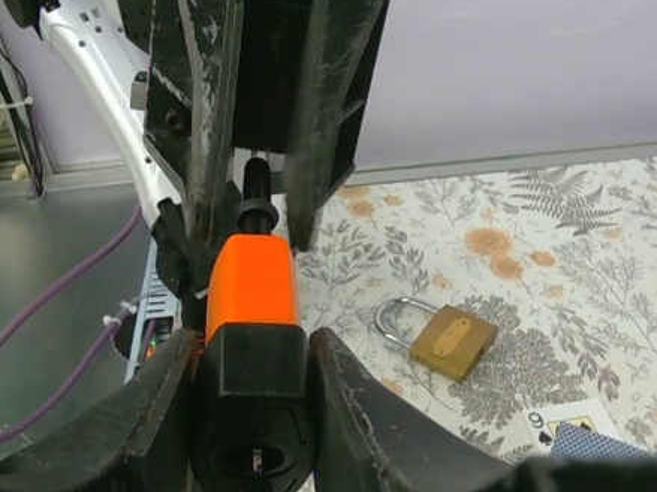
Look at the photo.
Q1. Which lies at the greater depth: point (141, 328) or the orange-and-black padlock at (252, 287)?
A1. Point (141, 328)

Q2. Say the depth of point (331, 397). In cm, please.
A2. 10.1 cm

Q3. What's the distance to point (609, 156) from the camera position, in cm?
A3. 78.1 cm

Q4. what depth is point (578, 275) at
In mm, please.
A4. 636 mm

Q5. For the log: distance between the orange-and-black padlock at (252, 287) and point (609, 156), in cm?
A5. 74.6 cm

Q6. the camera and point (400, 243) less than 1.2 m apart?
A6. Yes

